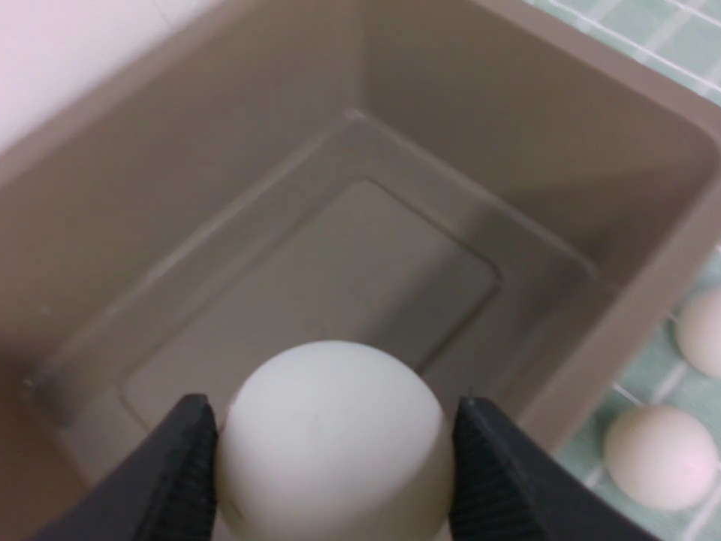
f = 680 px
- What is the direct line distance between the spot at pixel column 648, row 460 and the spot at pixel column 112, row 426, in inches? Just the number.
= 8.9
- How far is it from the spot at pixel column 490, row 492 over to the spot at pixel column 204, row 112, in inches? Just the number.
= 10.8
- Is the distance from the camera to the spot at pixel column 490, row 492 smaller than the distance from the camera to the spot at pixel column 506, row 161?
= Yes
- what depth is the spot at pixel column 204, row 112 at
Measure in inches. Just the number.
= 13.0
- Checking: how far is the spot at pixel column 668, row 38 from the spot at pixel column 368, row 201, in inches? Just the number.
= 8.8
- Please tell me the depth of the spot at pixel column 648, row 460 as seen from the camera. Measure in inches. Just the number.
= 10.4
